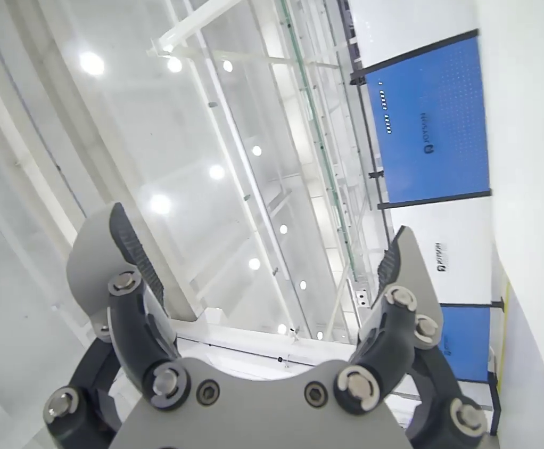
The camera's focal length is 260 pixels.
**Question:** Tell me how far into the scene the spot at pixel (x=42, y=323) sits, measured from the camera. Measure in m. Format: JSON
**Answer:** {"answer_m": 3.208}

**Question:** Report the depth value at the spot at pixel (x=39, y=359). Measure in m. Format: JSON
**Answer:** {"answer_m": 3.210}

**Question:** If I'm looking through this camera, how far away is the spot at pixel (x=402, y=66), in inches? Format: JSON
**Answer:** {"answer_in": 89.5}

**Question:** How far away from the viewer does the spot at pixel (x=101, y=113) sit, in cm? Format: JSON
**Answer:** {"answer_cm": 349.4}

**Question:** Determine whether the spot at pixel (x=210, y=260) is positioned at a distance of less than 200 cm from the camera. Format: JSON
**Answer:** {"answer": false}

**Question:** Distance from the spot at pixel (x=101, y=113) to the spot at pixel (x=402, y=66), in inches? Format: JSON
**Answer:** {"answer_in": 153.6}

